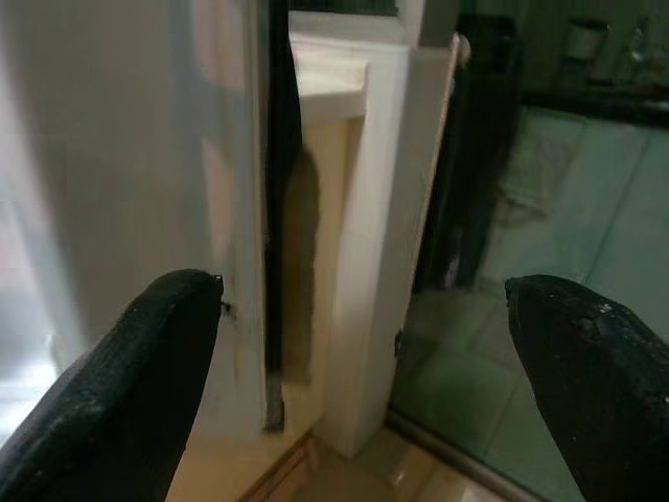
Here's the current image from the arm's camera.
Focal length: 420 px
Operator: Point x=308, y=454 — depth?
Robot: 0.869 m.
Operator: Tell me the distance from the viewpoint to point x=155, y=324.
Robot: 0.071 m.
Operator: Estimate, in the real 3D scene, the distance from point x=155, y=324 to point x=648, y=361.
Robot: 0.077 m.
Operator: Find the depth of point x=593, y=152.
Robot: 0.790 m.
Operator: Point x=648, y=361 vs point x=595, y=258, which is nearer the lens?
Robot: Point x=648, y=361.
Operator: Nearer to camera: point x=587, y=440, or point x=395, y=480?
Robot: Point x=587, y=440.
